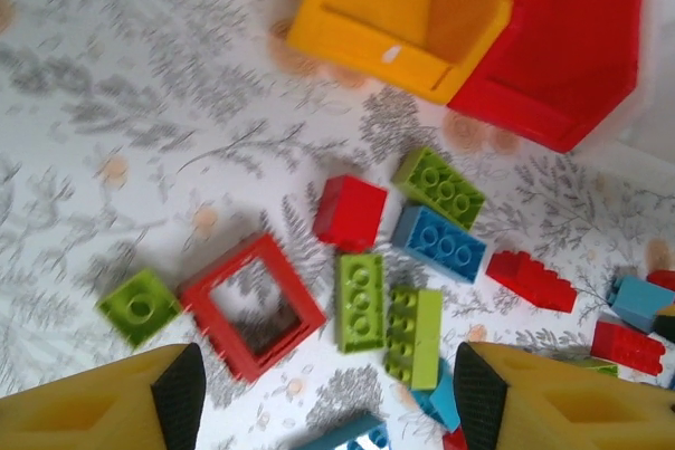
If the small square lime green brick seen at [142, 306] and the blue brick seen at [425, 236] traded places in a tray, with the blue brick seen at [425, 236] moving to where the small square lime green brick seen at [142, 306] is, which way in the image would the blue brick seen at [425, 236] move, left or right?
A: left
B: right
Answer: A
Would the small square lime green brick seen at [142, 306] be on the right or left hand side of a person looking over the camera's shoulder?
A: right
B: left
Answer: B
